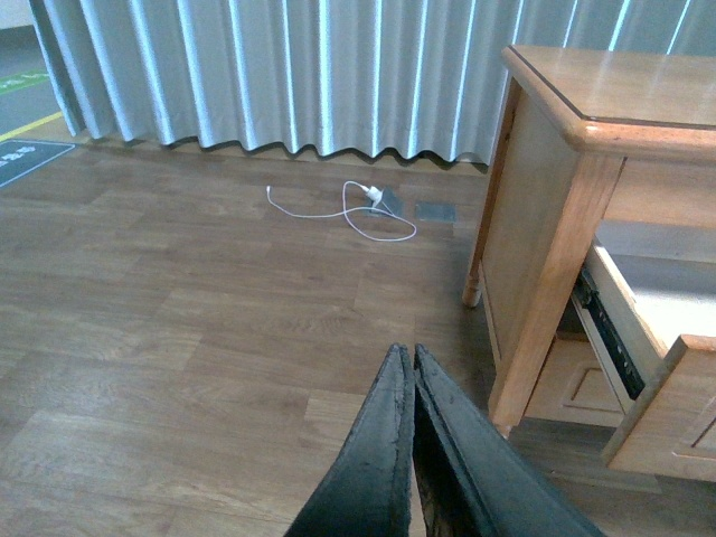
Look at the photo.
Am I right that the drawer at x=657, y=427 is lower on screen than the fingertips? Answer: Yes.
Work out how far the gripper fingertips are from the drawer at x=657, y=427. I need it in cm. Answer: The drawer at x=657, y=427 is located 32.5 cm from the end effector's fingertips.
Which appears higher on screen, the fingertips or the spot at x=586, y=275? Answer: In the image, the spot at x=586, y=275 appears higher than the fingertips.
